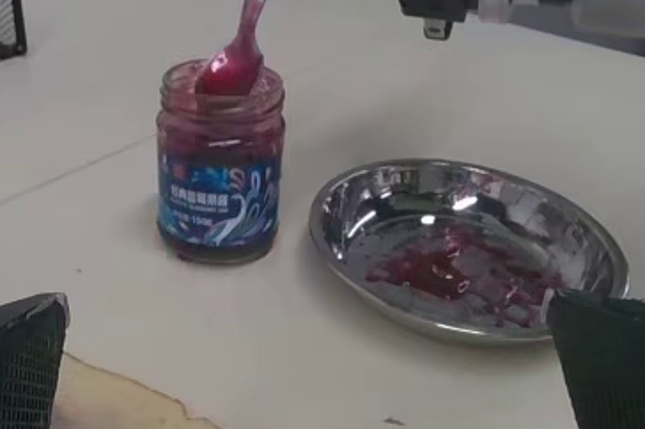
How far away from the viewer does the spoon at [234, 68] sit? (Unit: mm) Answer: approx. 295 millimeters
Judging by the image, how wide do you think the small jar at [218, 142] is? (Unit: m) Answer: approx. 0.053 meters
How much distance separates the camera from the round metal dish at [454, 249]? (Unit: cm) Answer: approx. 33.9 centimeters
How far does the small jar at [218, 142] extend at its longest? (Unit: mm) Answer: approx. 75 millimeters
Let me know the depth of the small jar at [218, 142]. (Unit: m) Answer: approx. 0.292 meters
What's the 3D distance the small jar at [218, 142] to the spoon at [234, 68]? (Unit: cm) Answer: approx. 3.3 centimeters
